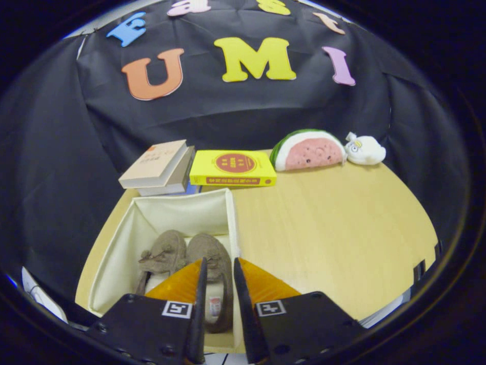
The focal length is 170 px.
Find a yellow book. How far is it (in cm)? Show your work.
Position in the image: (234, 168)
Edge pixels: (192, 167), (273, 169)
Span in the image = √((273 - 192)² + (169 - 167)²) = 81 px
Actual span ≈ 26.3 cm
Distance = focal length · actual span / span in the image = 170 · 26.3 / 81 = 55.2 cm
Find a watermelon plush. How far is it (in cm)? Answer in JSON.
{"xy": [309, 150], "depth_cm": 49.5}
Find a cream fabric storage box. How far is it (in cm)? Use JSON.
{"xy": [117, 241], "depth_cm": 20.5}
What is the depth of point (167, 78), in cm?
60.4
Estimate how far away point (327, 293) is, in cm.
20.0
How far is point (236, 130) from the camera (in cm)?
77.3
